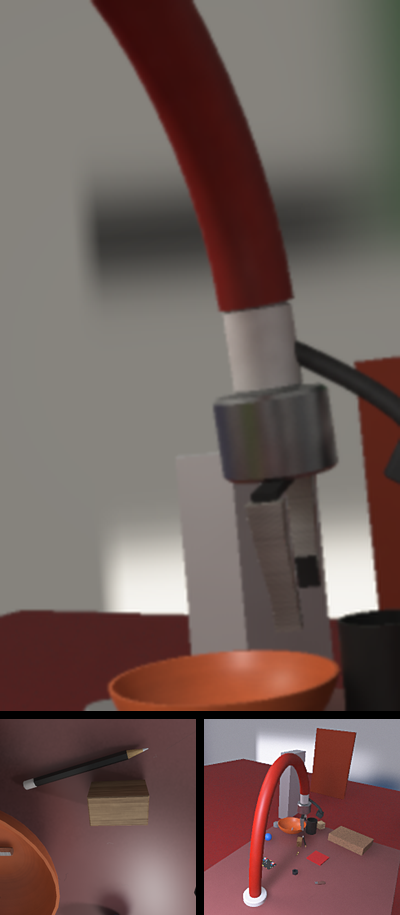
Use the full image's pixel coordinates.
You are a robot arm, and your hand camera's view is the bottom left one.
(1) Of the bowl at column 10, row 874 and the pencil at column 82, row 768, which sits deeper in the scene?
a: the pencil b: the bowl
Solution: b
(2) Which one's further back, point column 4, row 857 or point column 143, row 764?
a: point column 4, row 857 b: point column 143, row 764
Solution: a
(3) Judging from the image, how far is the bowl at column 10, row 874 from the pencil at column 82, row 768?
a: 41 mm b: 328 mm c: 82 mm d: 164 mm
Solution: d
(4) The block at column 118, row 803 is how far from the camera?
a: 288 mm b: 107 mm c: 175 mm d: 471 mm
Solution: c
